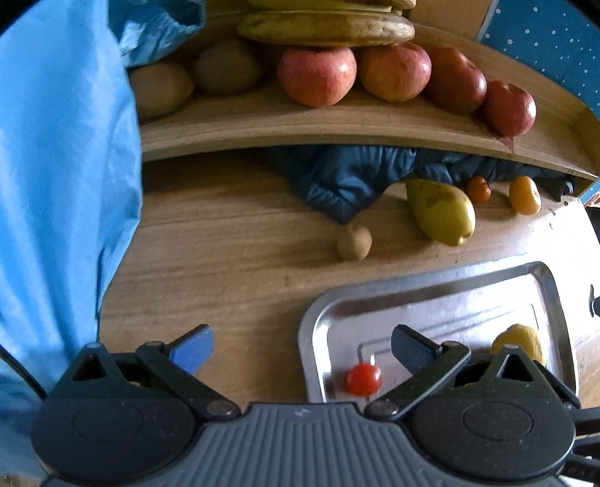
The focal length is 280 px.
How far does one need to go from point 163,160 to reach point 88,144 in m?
0.139

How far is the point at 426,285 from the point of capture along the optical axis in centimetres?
20.8

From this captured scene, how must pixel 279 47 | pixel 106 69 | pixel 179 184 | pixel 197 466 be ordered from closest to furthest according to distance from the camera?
pixel 197 466 < pixel 106 69 < pixel 279 47 < pixel 179 184

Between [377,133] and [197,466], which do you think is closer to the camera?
[197,466]

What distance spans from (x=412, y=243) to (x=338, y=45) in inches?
7.05

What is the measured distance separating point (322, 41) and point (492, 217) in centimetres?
25.5

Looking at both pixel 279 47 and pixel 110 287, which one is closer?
pixel 279 47

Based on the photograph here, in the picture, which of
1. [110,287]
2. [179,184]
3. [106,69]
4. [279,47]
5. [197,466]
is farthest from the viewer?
[179,184]

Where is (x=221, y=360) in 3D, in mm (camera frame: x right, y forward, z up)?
(-59, 190, -76)

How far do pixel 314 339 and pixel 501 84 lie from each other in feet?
1.017

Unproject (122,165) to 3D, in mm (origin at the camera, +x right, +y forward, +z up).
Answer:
(-135, 169, 70)

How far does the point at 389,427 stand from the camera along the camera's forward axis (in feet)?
0.170

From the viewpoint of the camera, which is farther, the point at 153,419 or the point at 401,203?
the point at 401,203

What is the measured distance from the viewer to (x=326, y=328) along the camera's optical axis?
20.0 cm

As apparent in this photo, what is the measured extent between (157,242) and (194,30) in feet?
0.600

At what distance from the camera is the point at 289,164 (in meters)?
0.233

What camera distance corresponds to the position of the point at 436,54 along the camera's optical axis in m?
0.187

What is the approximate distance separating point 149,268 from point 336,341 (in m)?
0.166

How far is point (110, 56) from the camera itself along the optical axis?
0.370 feet

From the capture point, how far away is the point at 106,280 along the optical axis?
0.201 m

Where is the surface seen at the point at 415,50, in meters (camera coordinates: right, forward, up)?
(0.096, 0.171, 0.176)

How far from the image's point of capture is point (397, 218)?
24.8 cm

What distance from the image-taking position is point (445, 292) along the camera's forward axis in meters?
0.217
